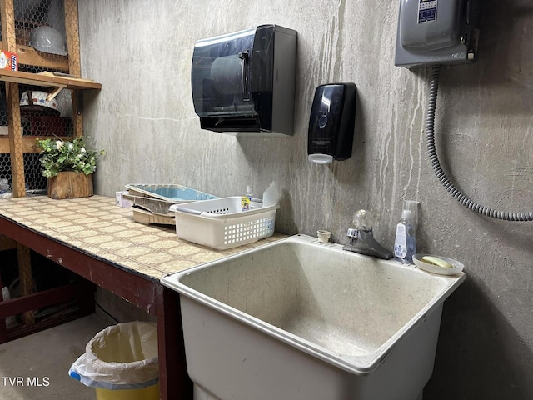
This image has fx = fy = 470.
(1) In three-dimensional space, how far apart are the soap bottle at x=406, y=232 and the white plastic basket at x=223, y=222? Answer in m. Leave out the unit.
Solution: 0.61
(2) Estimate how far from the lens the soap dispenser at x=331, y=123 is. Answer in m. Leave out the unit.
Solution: 1.55
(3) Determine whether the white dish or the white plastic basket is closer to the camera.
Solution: white dish
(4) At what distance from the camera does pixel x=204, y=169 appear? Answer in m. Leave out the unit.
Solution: 2.14
